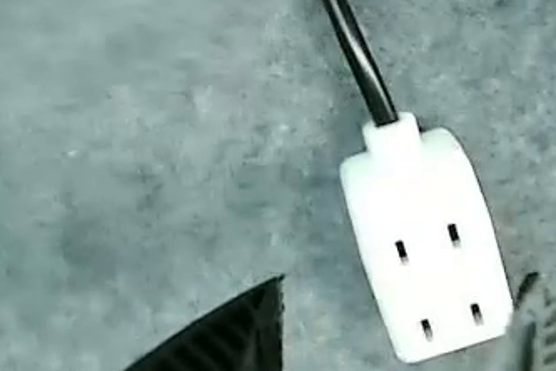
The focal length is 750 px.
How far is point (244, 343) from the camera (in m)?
0.116
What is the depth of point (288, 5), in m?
0.158
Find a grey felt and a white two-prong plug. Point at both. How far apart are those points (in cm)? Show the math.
Grey felt: at (75, 112), depth ~ 16.9 cm
White two-prong plug: at (413, 193), depth ~ 16.3 cm
Gap across the image ~ 7.7 cm
Depth gap = 16.9 - 16.3 = 0.6 cm
Total distance = sqrt(gap across the image**2 + depth gap**2) = sqrt(7.7**2 + 0.6**2) = 7.7 cm
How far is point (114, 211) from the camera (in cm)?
18.1
